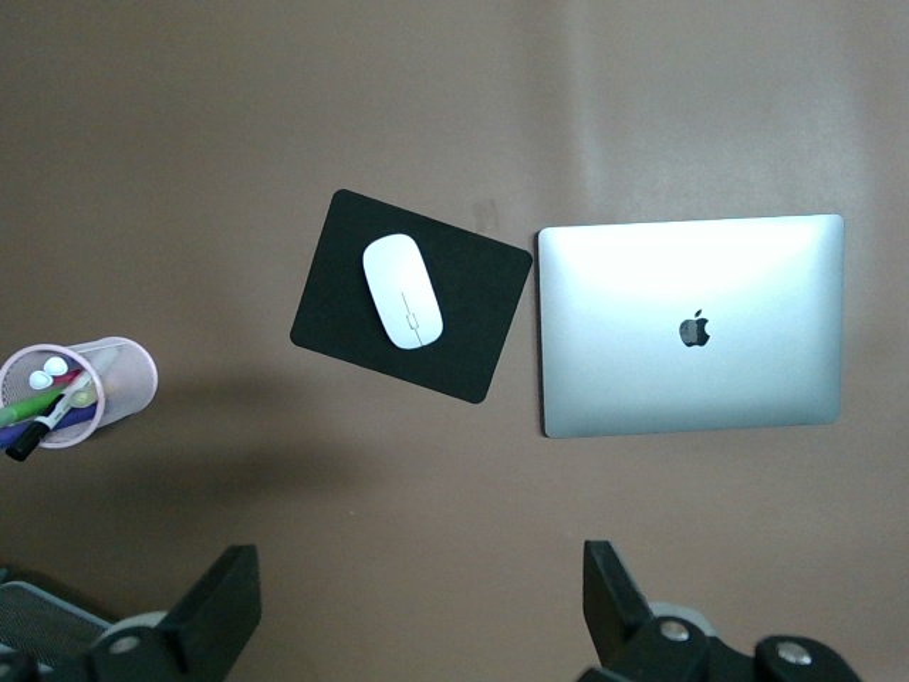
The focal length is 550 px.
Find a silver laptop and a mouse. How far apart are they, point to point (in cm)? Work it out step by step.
Silver laptop: at (696, 326), depth ≈ 54.6 cm
Mouse: at (399, 283), depth ≈ 52.4 cm
Gap across the image ≈ 29.6 cm
Depth gap = 54.6 − 52.4 = 2.2 cm
Total distance = √(gap across the image² + depth gap²) = √(29.6² + 2.2²) = 29.7 cm
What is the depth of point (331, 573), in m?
0.581
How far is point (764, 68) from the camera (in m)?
0.525
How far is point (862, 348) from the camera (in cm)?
55.8
